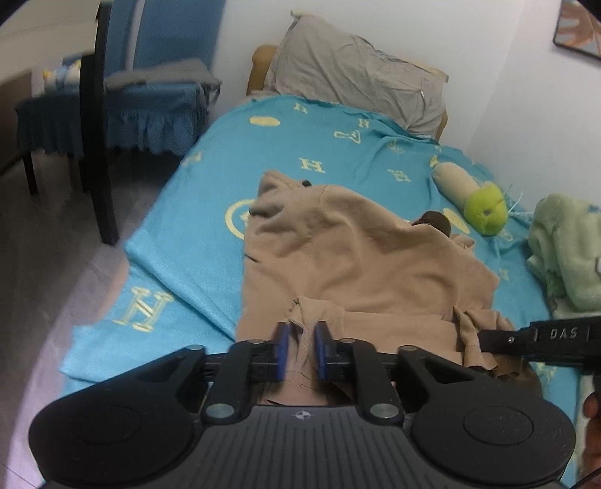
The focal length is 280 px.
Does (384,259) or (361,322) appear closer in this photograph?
(361,322)

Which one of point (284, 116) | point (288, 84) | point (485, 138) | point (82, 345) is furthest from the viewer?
point (485, 138)

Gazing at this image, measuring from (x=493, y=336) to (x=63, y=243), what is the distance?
1074 mm

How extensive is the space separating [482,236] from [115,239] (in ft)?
3.231

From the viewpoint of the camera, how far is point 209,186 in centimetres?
34.9

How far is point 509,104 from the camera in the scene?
0.894m

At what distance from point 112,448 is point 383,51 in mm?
1315

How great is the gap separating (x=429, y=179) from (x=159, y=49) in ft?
3.848

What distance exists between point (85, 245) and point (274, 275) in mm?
833

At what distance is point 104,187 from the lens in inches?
24.43

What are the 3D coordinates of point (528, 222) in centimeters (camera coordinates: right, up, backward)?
(66.3, 11.6, -62.5)

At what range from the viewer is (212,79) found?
805mm

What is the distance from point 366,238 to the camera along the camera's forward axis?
0.778 feet

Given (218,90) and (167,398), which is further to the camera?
(218,90)

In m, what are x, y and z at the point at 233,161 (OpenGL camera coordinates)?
(-0.110, 0.158, -0.415)

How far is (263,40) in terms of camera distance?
88.9 cm

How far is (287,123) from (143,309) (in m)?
0.549

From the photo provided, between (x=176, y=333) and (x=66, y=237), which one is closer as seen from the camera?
(x=176, y=333)

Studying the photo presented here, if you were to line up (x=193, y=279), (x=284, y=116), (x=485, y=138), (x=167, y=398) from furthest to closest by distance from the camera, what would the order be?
(x=485, y=138)
(x=284, y=116)
(x=193, y=279)
(x=167, y=398)

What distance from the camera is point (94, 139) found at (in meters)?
0.507

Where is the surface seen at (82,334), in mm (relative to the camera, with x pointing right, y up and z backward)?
(-168, -55, -160)

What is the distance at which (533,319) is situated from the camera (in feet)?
1.146

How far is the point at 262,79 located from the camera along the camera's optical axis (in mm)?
877
